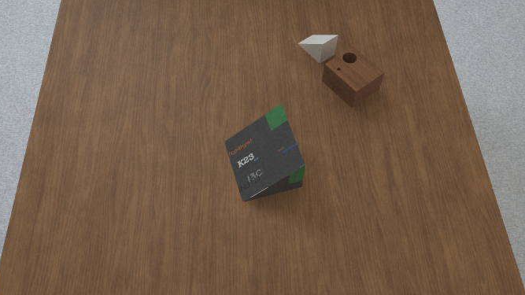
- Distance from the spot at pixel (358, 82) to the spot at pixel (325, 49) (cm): 11.7
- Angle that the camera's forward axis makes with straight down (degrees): 32
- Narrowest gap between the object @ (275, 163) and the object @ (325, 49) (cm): 18.8
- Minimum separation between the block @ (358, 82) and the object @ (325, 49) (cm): 3.8
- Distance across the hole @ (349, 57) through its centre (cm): 2.9
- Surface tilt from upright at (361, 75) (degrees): 90
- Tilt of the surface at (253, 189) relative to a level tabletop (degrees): 35
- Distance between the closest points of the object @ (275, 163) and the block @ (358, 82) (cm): 14.4
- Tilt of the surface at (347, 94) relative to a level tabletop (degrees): 90
